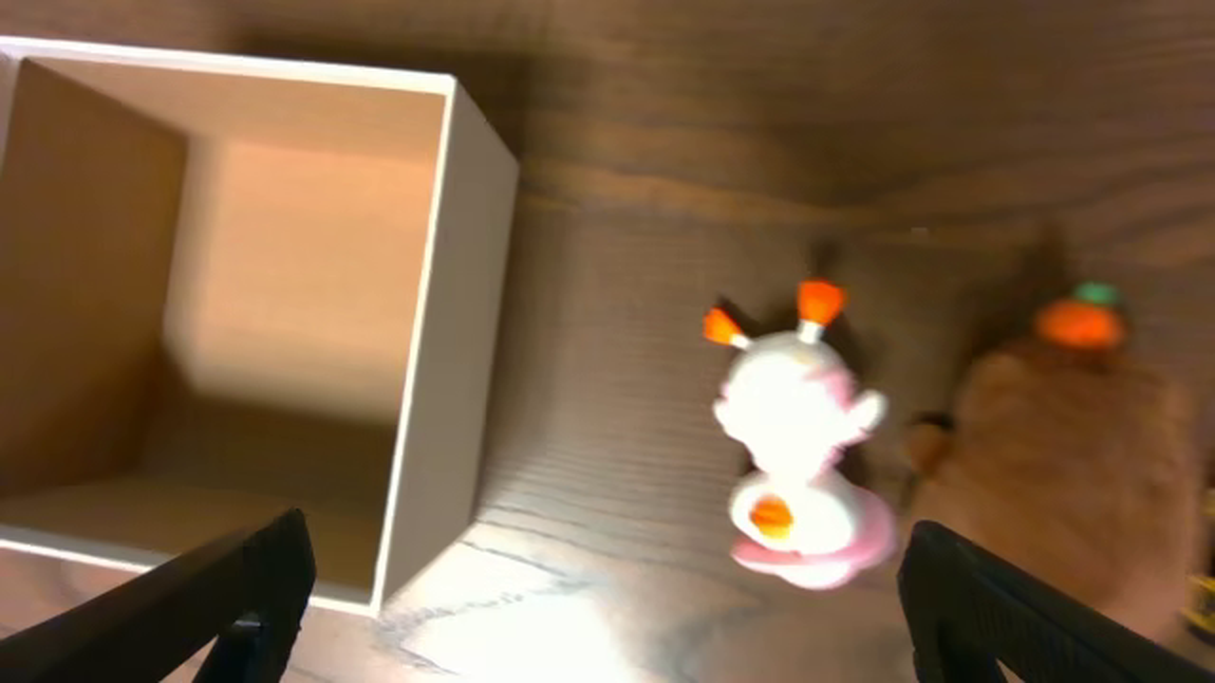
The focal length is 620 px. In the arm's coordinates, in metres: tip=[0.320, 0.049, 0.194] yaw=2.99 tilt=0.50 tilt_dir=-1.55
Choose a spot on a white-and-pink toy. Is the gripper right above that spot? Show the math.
White-and-pink toy: at (817, 524)
Spot straight below the gripper: (642, 438)
Offset right in the image ~ 0.070 m
Offset up in the image ~ -0.029 m
Image right, in the arm's axes = (cos(yaw), sin(yaw)) = (cos(2.99), sin(2.99)) = (-0.989, 0.151)
Image up, in the arm's axes = (-sin(yaw), cos(yaw)) = (-0.151, -0.989)
Move = offset right * image right + offset up * image up = 0.070 * (-0.989, 0.151) + (-0.029) * (-0.151, -0.989) = (-0.065, 0.039) m
New position = tip + move = (0.320, 0.049) + (-0.065, 0.039) = (0.255, 0.088) m
Length of the move = sqrt((-0.065)**2 + 0.039**2) = 0.076 m
Lined up (within 0.02 m)? 0.076 >= 0.02, so no
